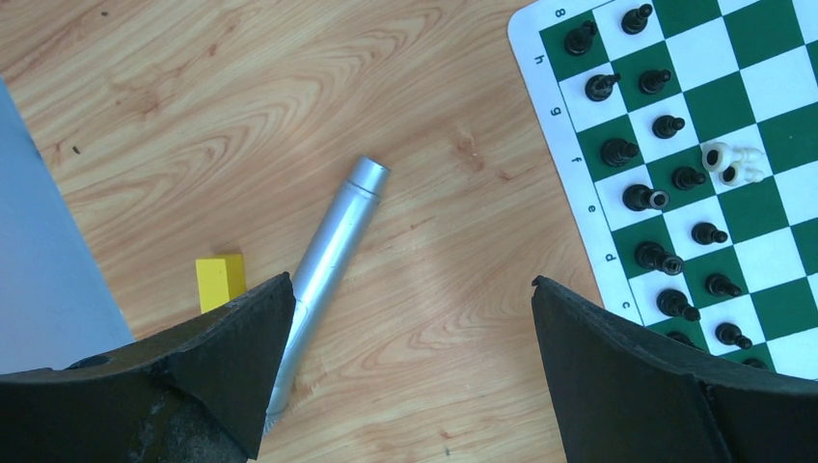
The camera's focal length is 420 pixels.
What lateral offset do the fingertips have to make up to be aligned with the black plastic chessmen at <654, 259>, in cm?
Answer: 16.5 centimeters to the right, more or less.
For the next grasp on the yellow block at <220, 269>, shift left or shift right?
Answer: I'm going with left.
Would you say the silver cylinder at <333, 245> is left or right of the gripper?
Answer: It's left for the silver cylinder at <333, 245>.
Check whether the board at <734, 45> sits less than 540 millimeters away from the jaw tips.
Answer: Yes.
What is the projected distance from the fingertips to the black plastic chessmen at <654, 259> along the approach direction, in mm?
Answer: 87 millimeters.
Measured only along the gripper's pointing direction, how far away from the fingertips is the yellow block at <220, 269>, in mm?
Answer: About 94 millimeters, forward only.
